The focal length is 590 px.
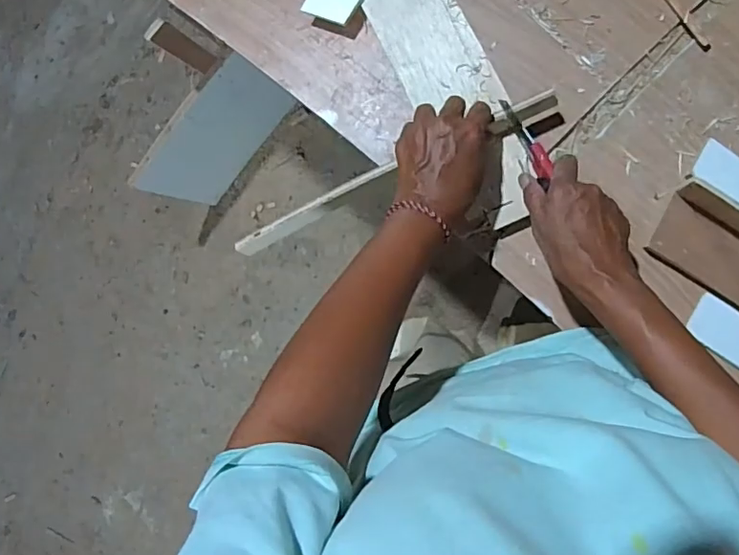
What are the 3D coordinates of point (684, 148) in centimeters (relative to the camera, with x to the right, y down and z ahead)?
(28.5, -13.2, 48.6)

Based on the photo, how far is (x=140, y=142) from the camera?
4.834ft

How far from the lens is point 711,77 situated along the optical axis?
48.2 cm

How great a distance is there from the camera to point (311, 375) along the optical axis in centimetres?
32.5

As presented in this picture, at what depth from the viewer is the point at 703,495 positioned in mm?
216

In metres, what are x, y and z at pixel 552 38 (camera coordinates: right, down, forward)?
(0.164, -0.236, 0.515)

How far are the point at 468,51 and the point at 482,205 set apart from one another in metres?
0.147

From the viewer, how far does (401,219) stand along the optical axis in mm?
424

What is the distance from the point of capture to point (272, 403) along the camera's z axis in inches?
12.49

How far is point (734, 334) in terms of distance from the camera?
47.0 centimetres

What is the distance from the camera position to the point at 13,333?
1.640m

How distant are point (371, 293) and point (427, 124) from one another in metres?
0.163

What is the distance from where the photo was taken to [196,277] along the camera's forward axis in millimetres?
1426

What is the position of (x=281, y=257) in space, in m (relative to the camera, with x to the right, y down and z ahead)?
(-0.206, -0.050, 1.376)
